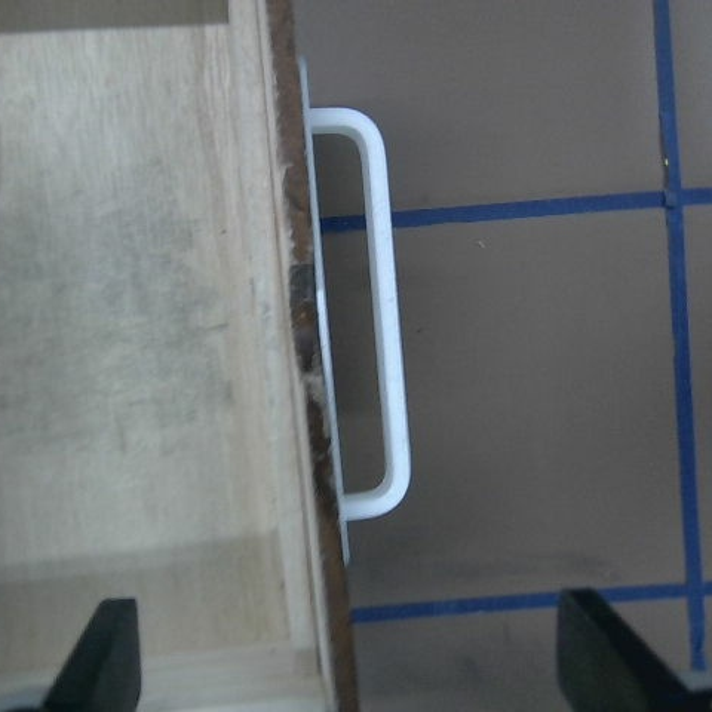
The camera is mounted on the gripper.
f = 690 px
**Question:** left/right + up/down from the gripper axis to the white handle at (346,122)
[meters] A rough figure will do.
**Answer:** 0.01 meters right and 0.14 meters up

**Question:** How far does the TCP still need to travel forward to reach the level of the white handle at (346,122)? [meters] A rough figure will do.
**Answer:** 0.13 meters

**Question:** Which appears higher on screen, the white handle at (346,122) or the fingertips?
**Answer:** the white handle at (346,122)

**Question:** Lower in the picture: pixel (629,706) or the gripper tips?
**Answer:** pixel (629,706)

